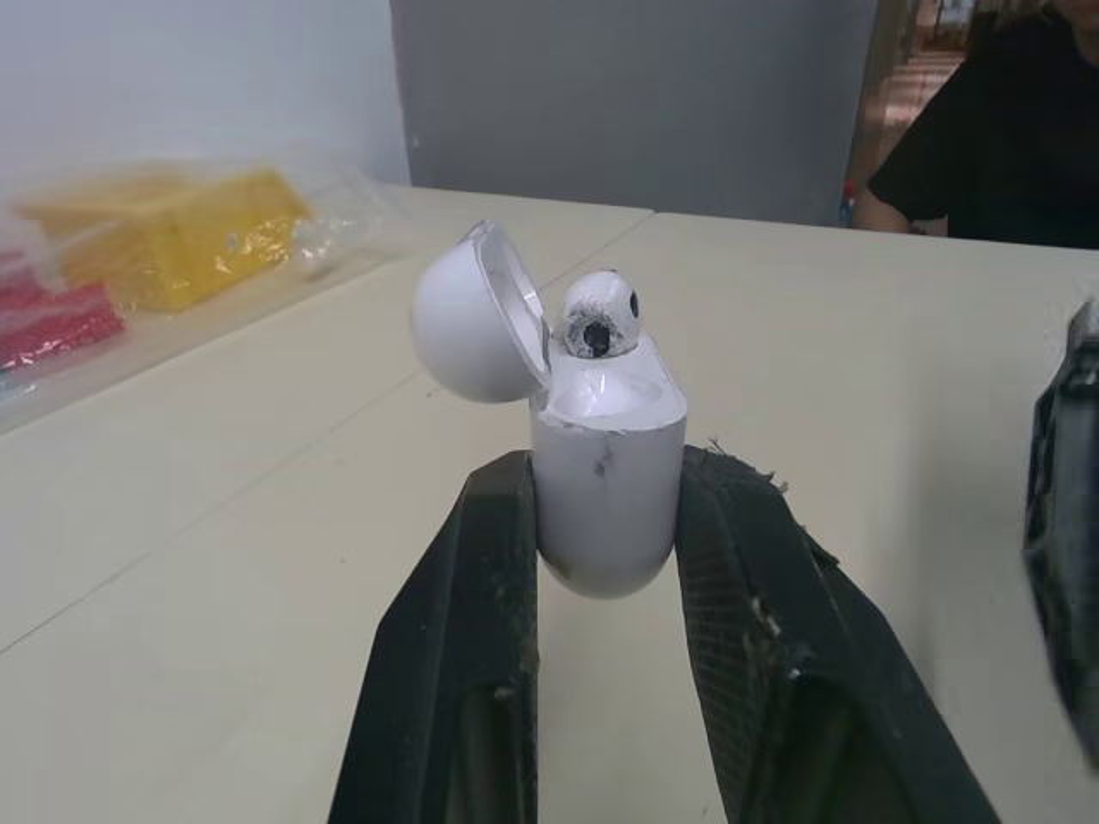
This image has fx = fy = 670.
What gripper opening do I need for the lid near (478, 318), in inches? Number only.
0.7
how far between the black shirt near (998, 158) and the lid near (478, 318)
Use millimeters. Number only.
1065
